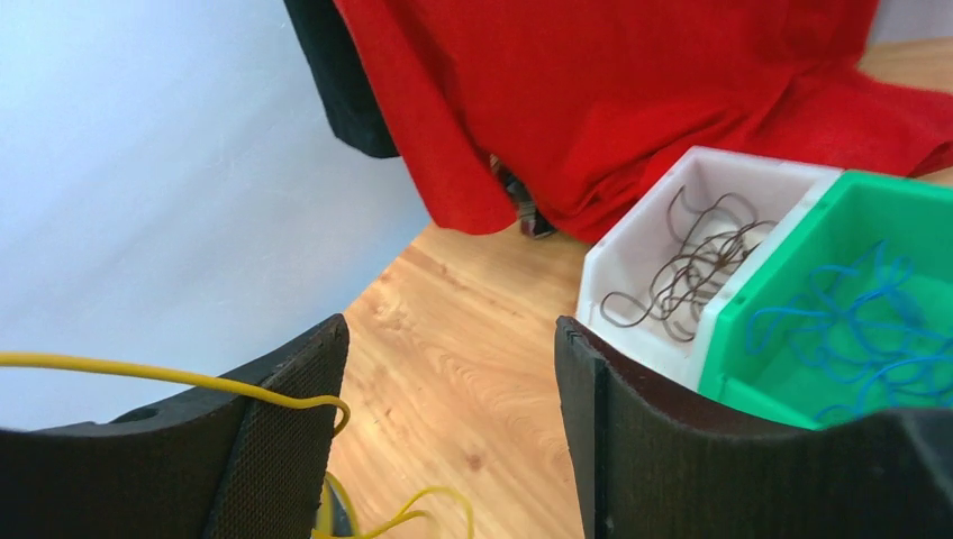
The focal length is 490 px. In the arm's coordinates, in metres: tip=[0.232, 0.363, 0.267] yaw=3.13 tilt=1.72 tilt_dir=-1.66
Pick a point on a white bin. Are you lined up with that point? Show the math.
White bin: at (628, 259)
Where the gripper would land if lowered vertically: below the picture
Gap right in the picture ≈ 0.047 m
Gap up in the picture ≈ 0.215 m
Picture right, in the arm's axes = (cos(yaw), sin(yaw)) = (cos(3.13), sin(3.13)) = (-1.000, 0.012)
Picture up, in the arm's axes = (-sin(yaw), cos(yaw)) = (-0.012, -1.000)
Move = gap right × picture right + gap up × picture up = 0.047 × (-1.000, 0.012) + 0.215 × (-0.012, -1.000) = (-0.050, -0.214) m
New position = tip + move = (0.232, 0.363) + (-0.050, -0.214) = (0.182, 0.149) m
Distance to move = √((-0.050)² + (-0.214)²) = 0.220 m
Lined up (within 0.02 m)? 0.220 ≥ 0.02, so no
